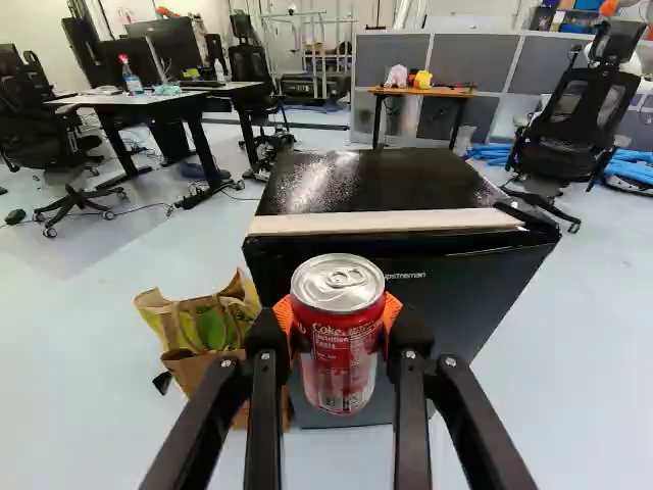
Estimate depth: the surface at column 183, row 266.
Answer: 151.1 cm
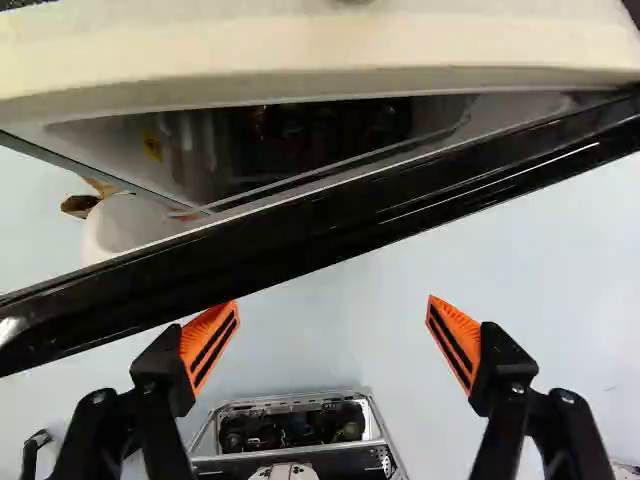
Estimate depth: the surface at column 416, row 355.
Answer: 93.3 cm
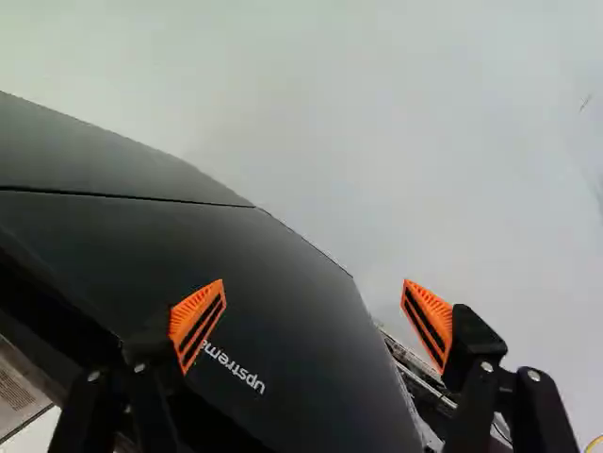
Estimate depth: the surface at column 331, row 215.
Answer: 88.4 cm
